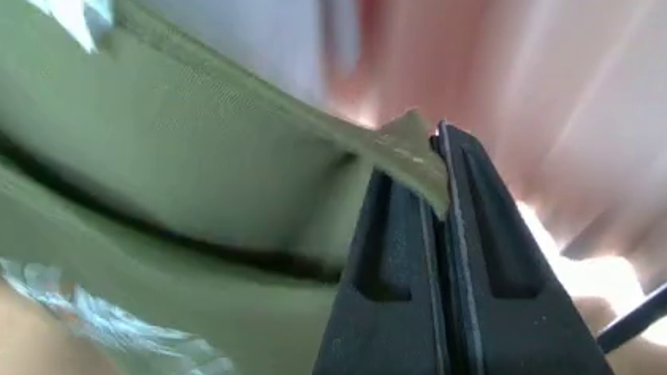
Looking through the camera, the spot at [640, 34] is about 46.9 centimeters away.
The difference in camera distance, the spot at [490, 64] minus the spot at [594, 54], is 9.3 centimeters.
The spot at [617, 265] has a depth from the camera of 73.7 centimeters.
The estimated depth of the spot at [644, 75] from the camera is 49.6 centimeters.
The spot at [498, 113] has a depth from the camera of 66.4 centimeters.
The range from the camera to the spot at [390, 78] is 73.9 centimeters.
The Euclidean distance from the spot at [390, 78] to the spot at [594, 54] measures 29.7 centimeters.
The distance from the spot at [617, 265] to the spot at [644, 75] is 35.3 centimeters.
